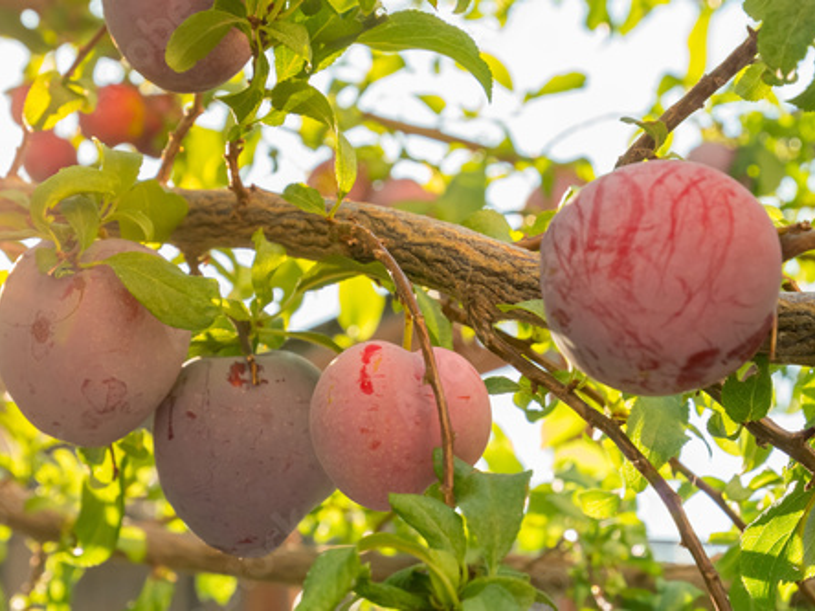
1. Does the camera see the spot at pixel (78, 411) from a shorter distance than the twig seen at (424, 353)? (yes/no)
no
2. Say the depth of the spot at pixel (202, 377).
Approximately 33.3 centimeters.
3. Looking at this photo, what's the depth of the plum leaf seen at (167, 290)?
Somewhere near 28.6 centimeters.
